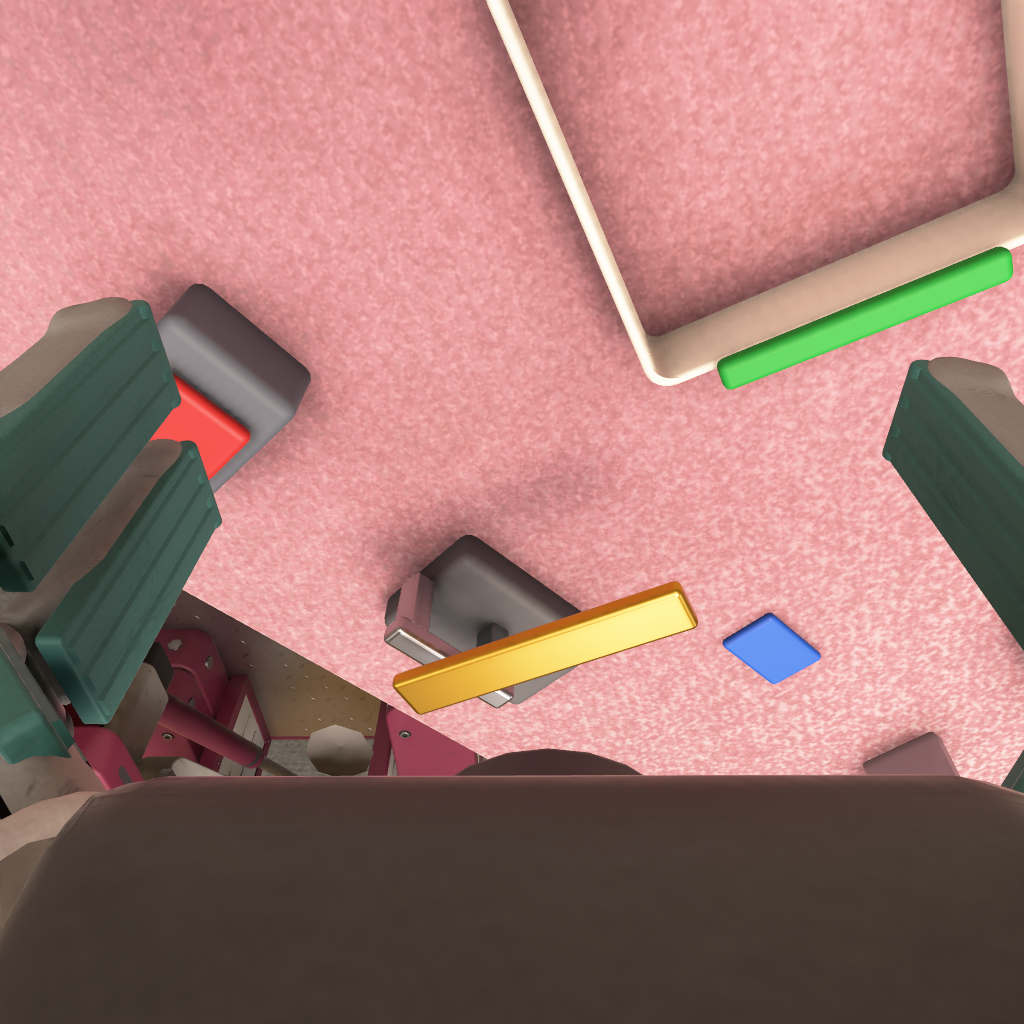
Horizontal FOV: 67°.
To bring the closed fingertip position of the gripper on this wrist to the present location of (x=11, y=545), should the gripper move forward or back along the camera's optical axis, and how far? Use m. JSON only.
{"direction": "back", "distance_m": 0.042}

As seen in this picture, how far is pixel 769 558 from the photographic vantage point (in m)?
0.393

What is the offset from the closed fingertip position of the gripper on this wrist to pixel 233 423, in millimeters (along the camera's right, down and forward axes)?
(-114, -18, 170)

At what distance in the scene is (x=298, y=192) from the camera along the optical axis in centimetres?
28.5

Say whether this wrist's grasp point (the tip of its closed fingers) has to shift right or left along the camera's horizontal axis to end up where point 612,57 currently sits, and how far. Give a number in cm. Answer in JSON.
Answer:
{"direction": "right", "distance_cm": 2.9}

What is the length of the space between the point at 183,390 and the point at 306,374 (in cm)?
5.3

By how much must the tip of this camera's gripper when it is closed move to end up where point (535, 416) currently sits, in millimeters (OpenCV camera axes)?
(6, -26, 211)

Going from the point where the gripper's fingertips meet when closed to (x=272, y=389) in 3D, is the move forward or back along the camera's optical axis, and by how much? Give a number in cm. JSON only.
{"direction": "forward", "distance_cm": 17.1}

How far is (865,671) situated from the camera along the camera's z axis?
44.6 centimetres

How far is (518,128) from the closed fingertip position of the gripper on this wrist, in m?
0.182

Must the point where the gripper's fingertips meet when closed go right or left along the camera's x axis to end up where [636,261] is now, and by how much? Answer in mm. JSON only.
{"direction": "right", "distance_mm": 44}

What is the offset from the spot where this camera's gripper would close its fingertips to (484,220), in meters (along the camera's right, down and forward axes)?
(-0.015, -0.093, 0.159)

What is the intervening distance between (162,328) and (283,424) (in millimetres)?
56

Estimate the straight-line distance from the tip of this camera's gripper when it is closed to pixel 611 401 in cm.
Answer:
21.2

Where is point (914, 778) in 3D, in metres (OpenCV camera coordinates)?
(0.012, 0.008, 0.024)

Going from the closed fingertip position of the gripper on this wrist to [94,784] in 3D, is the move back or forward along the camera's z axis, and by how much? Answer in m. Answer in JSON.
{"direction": "back", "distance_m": 0.072}

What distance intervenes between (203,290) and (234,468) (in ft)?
0.237

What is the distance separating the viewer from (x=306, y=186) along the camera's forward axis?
28.3 centimetres

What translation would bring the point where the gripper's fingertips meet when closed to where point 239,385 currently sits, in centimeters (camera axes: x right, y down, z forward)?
(-11.0, -3.2, 16.5)

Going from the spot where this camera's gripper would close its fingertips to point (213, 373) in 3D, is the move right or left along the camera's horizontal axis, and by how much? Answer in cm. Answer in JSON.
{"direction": "left", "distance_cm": 11.9}
